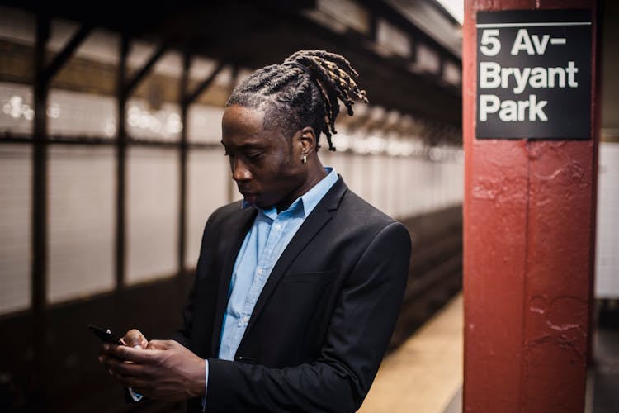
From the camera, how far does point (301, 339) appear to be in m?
1.75

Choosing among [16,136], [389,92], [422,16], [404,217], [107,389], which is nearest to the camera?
[16,136]

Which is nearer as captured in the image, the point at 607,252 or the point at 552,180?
the point at 552,180

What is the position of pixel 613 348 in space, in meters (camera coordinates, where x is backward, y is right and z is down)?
(-7.57, 3.36, 1.56)

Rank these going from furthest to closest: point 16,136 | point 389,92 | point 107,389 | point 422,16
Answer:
point 389,92 > point 422,16 > point 107,389 > point 16,136

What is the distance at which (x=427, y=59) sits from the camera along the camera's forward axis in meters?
10.5

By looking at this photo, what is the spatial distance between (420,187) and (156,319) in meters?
14.7

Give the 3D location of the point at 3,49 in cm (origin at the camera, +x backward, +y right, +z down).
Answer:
(-500, -223, -115)

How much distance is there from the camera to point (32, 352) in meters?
5.56

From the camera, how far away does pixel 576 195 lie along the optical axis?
251cm

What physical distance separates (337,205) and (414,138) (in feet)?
61.3

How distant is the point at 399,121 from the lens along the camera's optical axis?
58.7 feet

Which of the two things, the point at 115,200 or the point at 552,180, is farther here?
the point at 115,200

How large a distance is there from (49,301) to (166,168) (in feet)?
6.63

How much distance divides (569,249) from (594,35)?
778 millimetres

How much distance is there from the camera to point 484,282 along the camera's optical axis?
8.66ft

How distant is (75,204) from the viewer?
596 centimetres

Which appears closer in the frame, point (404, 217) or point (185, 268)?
point (185, 268)

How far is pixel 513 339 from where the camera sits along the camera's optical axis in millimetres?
2613

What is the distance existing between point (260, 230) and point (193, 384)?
0.48m

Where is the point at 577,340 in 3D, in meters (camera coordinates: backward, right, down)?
(-2.52, 0.99, 0.49)

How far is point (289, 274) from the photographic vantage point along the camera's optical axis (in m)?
1.74

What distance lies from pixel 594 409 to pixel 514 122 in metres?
3.63
